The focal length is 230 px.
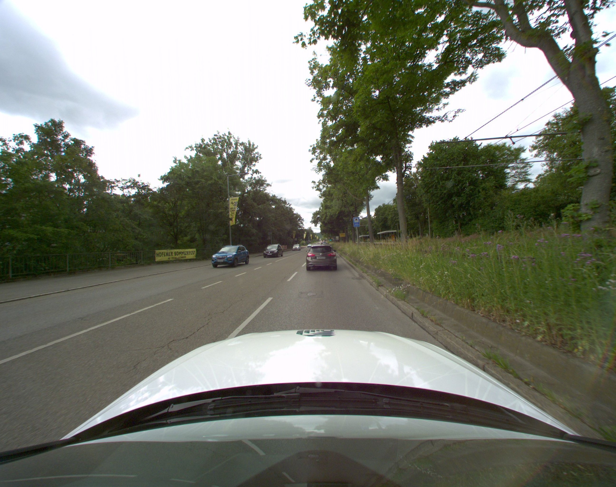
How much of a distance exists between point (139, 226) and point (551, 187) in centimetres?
3549

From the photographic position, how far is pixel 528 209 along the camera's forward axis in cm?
1975

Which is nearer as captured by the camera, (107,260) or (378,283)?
(378,283)

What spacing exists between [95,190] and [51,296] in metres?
14.0

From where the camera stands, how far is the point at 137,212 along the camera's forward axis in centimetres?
1952

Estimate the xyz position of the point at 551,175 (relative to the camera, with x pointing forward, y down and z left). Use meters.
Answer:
(20.06, -5.71, -20.86)

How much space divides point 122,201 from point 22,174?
790cm

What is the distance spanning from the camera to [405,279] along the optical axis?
259 inches

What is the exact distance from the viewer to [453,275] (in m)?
4.04

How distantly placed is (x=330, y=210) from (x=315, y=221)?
532 inches

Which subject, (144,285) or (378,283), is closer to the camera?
(378,283)

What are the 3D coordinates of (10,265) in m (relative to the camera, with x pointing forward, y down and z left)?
(10.94, 1.12, 14.33)

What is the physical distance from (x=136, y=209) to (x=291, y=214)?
159 feet

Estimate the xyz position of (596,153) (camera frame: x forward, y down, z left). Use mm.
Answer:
(3364, -1281, -4151)

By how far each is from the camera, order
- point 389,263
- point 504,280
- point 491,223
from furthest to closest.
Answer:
point 491,223, point 389,263, point 504,280

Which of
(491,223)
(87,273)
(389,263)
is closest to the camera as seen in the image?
(389,263)

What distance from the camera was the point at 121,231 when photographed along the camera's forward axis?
62.8 feet

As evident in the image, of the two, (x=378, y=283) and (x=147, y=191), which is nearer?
(x=378, y=283)

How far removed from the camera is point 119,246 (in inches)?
681

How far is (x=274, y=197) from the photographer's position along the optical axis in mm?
52449

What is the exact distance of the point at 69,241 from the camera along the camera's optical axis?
49.8 ft

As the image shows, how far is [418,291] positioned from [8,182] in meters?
20.8

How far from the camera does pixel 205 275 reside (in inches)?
461
